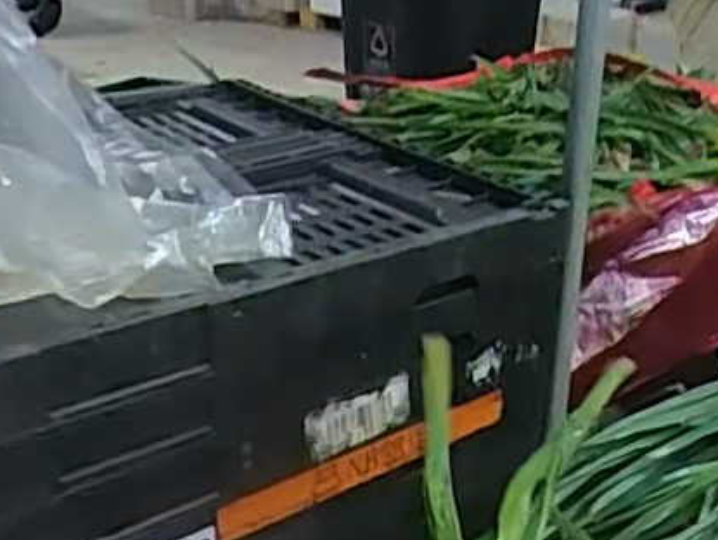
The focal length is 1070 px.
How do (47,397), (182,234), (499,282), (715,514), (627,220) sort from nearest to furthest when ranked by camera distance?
(47,397) < (182,234) < (499,282) < (715,514) < (627,220)

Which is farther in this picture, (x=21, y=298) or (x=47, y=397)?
(x=21, y=298)

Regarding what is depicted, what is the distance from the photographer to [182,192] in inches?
24.77

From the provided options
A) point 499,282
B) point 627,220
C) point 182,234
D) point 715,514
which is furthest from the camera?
point 627,220

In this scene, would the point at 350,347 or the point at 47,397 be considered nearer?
the point at 47,397

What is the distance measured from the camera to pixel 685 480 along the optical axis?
72.5 centimetres

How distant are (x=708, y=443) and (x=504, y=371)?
20.1cm

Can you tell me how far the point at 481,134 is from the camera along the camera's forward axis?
0.973 meters

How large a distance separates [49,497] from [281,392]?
125mm

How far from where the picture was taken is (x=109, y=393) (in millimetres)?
494

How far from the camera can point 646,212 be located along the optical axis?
0.898m

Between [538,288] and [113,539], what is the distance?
0.922 ft

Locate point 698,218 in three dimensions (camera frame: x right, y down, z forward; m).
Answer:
(0.292, -0.044, 0.909)

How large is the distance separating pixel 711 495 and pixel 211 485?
350 millimetres

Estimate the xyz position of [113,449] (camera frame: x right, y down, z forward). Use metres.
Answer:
(-0.116, 0.084, 0.505)

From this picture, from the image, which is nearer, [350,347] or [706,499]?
[350,347]

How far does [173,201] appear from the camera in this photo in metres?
0.606

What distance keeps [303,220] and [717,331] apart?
0.534 m

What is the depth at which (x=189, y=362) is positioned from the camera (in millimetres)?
513

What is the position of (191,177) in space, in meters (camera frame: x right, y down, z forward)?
(-0.100, -0.055, 0.642)

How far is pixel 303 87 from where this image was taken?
1.142m

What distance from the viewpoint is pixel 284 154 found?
726 millimetres

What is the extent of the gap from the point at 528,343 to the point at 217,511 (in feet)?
0.718
